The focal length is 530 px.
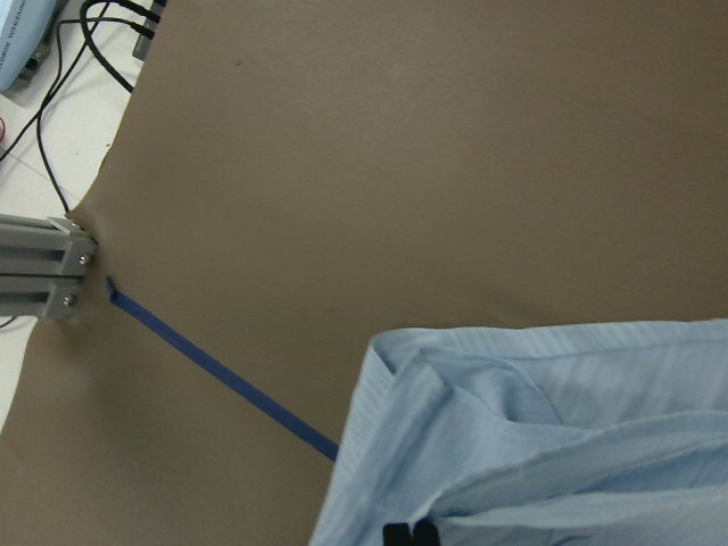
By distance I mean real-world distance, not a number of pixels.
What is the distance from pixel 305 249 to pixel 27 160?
0.42 metres

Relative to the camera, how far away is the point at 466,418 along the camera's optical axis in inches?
11.06

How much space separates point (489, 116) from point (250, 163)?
0.15 metres

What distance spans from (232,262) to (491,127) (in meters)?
0.18

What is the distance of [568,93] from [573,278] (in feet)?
0.31

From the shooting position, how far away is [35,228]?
35.0cm

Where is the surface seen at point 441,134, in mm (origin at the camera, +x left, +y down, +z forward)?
(-43, -76, 293)

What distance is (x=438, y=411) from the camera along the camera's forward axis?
0.28 meters

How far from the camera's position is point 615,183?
0.26 metres

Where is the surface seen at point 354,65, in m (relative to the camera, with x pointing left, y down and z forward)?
(0.007, -0.125, 0.318)

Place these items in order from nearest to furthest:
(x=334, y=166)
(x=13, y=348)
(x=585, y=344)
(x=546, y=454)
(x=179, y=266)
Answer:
1. (x=546, y=454)
2. (x=585, y=344)
3. (x=334, y=166)
4. (x=179, y=266)
5. (x=13, y=348)

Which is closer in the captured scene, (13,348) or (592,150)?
(592,150)

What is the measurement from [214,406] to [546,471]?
0.21 metres

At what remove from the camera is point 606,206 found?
259 mm

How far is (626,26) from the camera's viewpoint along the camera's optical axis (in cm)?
25.3

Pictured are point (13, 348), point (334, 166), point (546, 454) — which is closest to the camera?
point (546, 454)

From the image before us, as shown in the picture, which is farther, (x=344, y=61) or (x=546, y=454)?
(x=344, y=61)

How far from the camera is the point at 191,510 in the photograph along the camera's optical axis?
0.35 meters

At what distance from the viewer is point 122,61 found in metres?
0.52

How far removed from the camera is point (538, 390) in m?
0.27

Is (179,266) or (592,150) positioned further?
(179,266)

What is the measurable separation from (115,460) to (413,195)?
28.2cm

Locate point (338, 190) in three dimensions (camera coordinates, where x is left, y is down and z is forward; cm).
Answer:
(1.6, -4.9, 31.7)
